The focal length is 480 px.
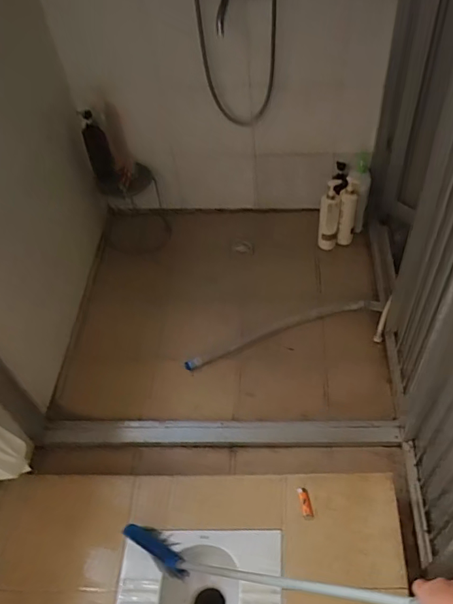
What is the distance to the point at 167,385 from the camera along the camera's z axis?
5.092ft

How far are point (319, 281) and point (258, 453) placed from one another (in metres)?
0.776

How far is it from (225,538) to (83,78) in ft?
4.911

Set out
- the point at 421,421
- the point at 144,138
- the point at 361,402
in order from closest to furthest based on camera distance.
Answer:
the point at 421,421 → the point at 361,402 → the point at 144,138

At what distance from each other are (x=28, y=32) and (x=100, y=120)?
28.9cm

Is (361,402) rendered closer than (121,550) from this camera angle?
No

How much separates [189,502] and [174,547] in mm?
115

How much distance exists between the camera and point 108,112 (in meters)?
1.859

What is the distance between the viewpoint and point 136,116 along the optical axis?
188.6 centimetres

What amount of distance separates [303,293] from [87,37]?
1.019m

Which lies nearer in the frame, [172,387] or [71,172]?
[172,387]

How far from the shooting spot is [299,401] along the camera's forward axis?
60.66 inches

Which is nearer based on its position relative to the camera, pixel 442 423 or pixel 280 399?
pixel 442 423

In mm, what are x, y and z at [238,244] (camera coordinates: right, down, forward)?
(57, -207, 2026)

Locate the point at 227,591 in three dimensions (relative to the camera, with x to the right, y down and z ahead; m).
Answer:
(-0.001, 0.740, 1.113)

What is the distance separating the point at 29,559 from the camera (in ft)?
3.532

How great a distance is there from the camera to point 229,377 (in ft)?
5.124

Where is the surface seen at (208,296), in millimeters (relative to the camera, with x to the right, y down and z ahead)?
(-58, -3, 1780)

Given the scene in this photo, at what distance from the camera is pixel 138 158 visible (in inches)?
77.68

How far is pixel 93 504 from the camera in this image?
114.2 cm

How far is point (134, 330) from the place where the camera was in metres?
1.650

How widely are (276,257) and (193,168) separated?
0.457m

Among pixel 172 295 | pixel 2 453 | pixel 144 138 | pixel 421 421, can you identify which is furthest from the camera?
pixel 144 138
